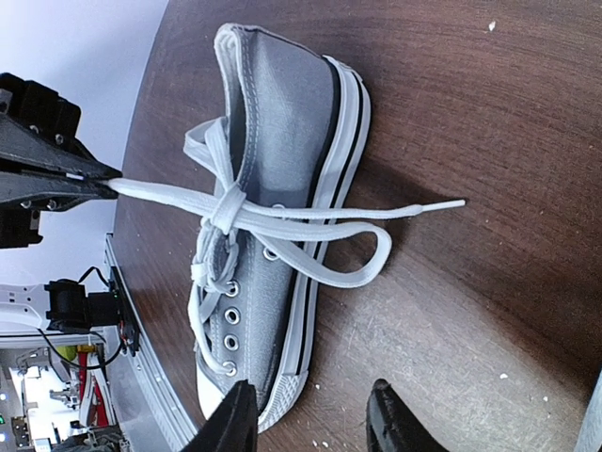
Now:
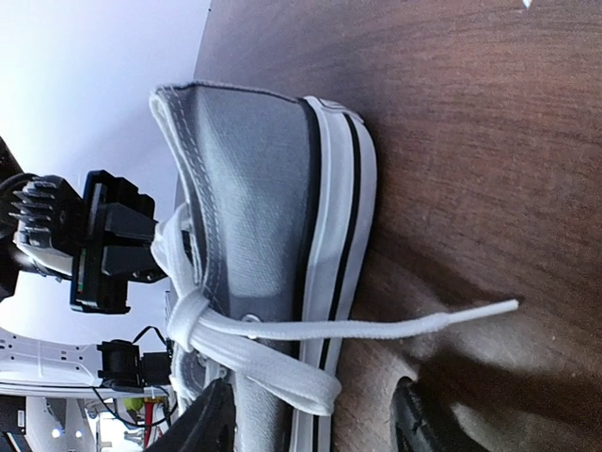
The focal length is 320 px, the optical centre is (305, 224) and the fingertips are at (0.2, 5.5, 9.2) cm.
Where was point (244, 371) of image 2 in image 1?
[274, 241]
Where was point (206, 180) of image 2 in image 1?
[255, 101]
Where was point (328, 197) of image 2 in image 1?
[342, 126]
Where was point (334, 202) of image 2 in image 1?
[345, 130]
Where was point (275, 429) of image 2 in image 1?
[281, 309]
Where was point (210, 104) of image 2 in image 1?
[268, 46]
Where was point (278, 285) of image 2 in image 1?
[303, 182]
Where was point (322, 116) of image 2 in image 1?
[340, 71]
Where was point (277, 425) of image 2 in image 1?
[284, 302]
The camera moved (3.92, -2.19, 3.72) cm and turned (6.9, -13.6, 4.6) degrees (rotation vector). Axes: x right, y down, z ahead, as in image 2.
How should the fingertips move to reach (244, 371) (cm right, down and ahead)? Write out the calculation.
Same point in image 1: (274, 241)
Lens distortion: large, but it mostly cancels out here
Without the rotation = (274, 241) rotated by (-6.9, 13.6, -4.6) degrees = (354, 280)
Shift in x = 354 − 244 = 110 px
Pixels from centre = 354 − 305 = 49 px
Depth = (focal length × move right − pixels from centre × move ahead) ÷ shift = (320 × 3.92 − 49 × 3.72) ÷ 110 = (1254.4 − 182.28) ÷ 110 = 1072.12 ÷ 110 = 9.7 cm
Right of the camera ≈ -2.0 cm
Down from the camera ≈ 4.9 cm
From the fingertips = (right, down, depth) − fingertips = (-2.0, 4.9, 9.7) − (0.2, 5.5, 9.2) = (-2.2, -0.6, 0.5) cm
If I closed now, would that point be between the fingertips? maybe
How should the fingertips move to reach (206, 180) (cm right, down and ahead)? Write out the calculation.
Same point in image 1: (255, 101)
Lens distortion: small
Without the rotation = (255, 101) rotated by (-6.9, 13.6, -4.6) degrees = (324, 146)
Shift in x = 324 − 206 = 118 px
Pixels from centre = 324 − 305 = 19 px
Depth = (focal length × move right − pixels from centre × move ahead) ÷ shift = (320 × 3.92 − 19 × 3.72) ÷ 118 = (1254.4 − 70.68) ÷ 118 = 1183.72 ÷ 118 = 10.0 cm
Right of the camera = (x − centre x) × depth ÷ focal length = (206 − 305) × 10.0 ÷ 320 = -3.1 cm
Down from the camera = (y − centre y) × depth ÷ focal length = (180 − 224) × 10.0 ÷ 320 = -1.4 cm
From the fingertips = (right, down, depth) − fingertips = (-3.1, -1.4, 10.0) − (0.2, 5.5, 9.2) = (-3.3, -6.9, 0.8) cm
If I closed now, would that point be between the fingertips? no
